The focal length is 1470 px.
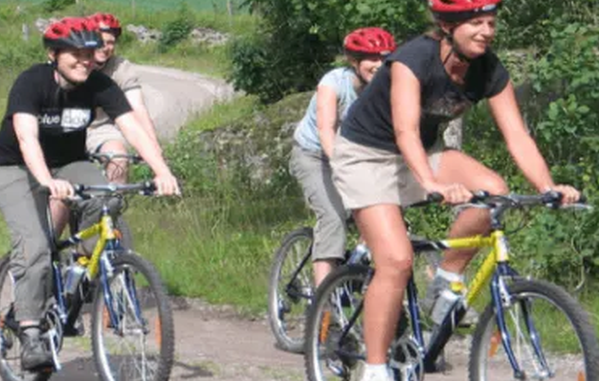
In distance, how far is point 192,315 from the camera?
10.5 metres

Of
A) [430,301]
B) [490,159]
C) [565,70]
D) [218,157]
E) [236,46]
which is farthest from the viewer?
[236,46]

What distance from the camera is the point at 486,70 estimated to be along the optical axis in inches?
240

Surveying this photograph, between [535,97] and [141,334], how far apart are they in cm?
880

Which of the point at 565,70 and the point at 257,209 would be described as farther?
the point at 257,209

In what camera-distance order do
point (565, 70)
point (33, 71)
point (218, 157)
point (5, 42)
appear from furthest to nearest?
point (5, 42)
point (218, 157)
point (565, 70)
point (33, 71)

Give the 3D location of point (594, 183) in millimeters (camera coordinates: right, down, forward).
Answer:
(1911, -50, 9702)

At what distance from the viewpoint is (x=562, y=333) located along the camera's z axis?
5.48 metres

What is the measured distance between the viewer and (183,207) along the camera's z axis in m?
14.8

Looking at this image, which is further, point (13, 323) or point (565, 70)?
point (565, 70)

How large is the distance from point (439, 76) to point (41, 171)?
2.18 meters

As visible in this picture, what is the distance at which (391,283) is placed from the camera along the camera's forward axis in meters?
6.15

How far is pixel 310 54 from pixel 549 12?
773 inches

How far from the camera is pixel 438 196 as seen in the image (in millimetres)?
5617

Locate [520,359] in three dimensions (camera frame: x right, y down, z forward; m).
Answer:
(0.85, 0.65, 5.77)

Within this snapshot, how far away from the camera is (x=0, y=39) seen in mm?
66809

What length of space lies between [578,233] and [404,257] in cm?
369

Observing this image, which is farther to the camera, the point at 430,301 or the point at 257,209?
the point at 257,209

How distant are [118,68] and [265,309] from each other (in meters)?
2.08

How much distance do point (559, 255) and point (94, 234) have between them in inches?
132

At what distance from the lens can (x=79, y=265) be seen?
295 inches

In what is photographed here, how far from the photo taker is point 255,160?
1718 centimetres

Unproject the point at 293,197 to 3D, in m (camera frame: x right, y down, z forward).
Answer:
(-0.07, 0.07, 14.91)
